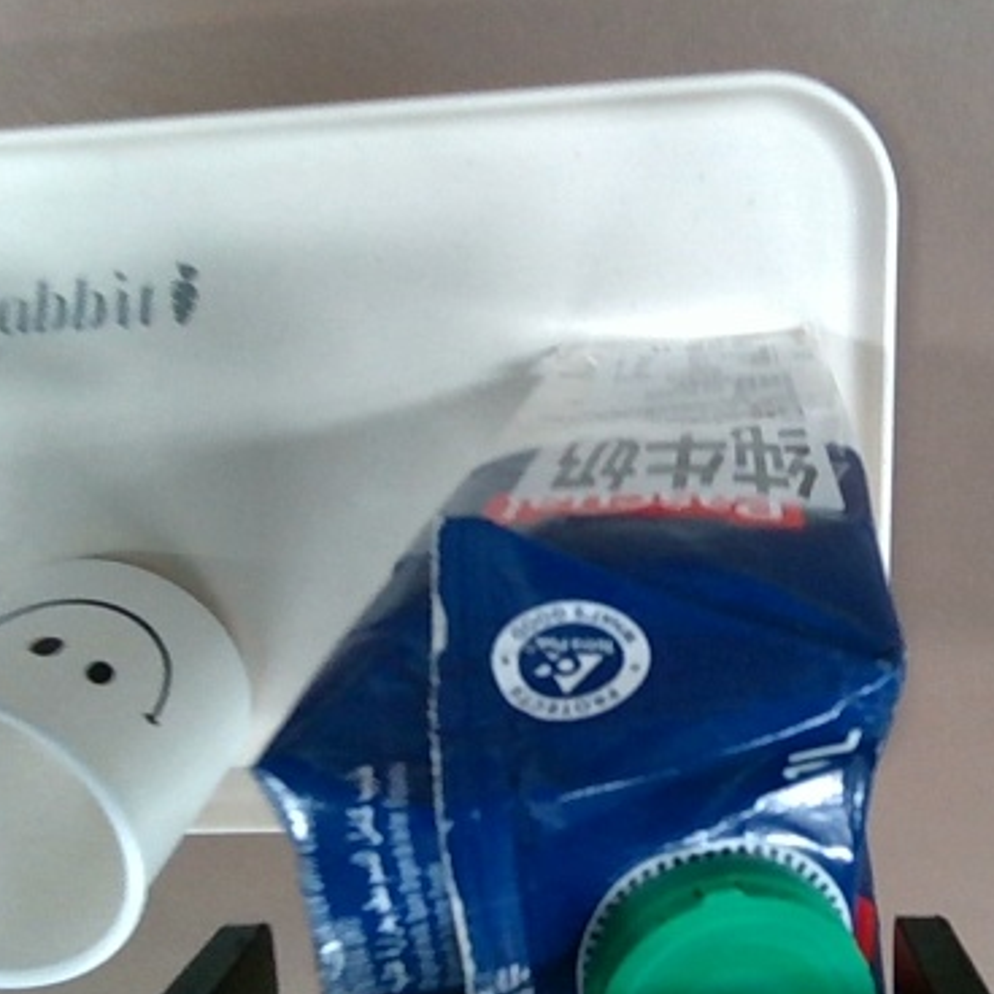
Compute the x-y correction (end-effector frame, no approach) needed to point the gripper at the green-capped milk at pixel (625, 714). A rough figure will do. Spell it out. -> right by one centimetre; up by five centimetres
